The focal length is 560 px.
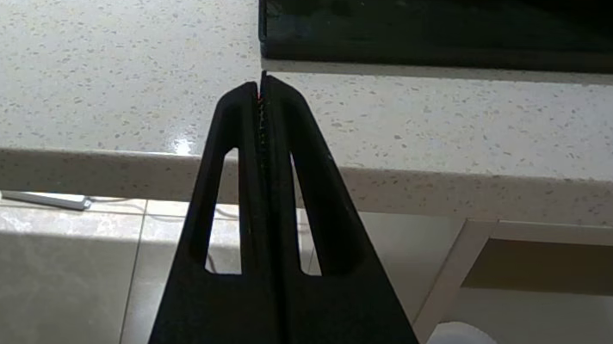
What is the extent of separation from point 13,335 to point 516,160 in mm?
1091

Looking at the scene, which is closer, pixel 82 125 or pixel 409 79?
pixel 82 125

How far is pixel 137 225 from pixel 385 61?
104.6cm

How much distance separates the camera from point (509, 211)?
0.33 metres

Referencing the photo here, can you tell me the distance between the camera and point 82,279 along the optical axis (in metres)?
1.18

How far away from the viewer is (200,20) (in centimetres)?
36.5

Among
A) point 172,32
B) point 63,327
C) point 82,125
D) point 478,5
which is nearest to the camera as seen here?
point 82,125

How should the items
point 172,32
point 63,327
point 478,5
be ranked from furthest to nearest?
1. point 63,327
2. point 478,5
3. point 172,32

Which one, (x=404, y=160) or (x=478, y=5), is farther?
(x=478, y=5)

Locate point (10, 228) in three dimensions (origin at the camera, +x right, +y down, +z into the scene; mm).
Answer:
(-684, 135, 1232)

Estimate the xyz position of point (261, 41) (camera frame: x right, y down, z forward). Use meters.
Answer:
(-0.028, -0.081, 0.347)

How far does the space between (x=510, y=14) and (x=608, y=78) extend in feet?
0.26

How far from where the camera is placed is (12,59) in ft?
1.03

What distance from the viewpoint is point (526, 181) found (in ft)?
1.03

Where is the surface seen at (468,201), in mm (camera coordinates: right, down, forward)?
(84, 15, 317)

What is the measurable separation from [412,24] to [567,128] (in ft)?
0.39

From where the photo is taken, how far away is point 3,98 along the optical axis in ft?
0.96

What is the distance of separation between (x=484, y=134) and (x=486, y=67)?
0.06 m

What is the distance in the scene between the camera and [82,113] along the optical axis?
0.970 feet

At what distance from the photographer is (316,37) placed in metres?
0.37

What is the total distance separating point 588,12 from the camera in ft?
1.42

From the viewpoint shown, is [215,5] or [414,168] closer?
[414,168]

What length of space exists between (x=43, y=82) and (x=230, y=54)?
115mm
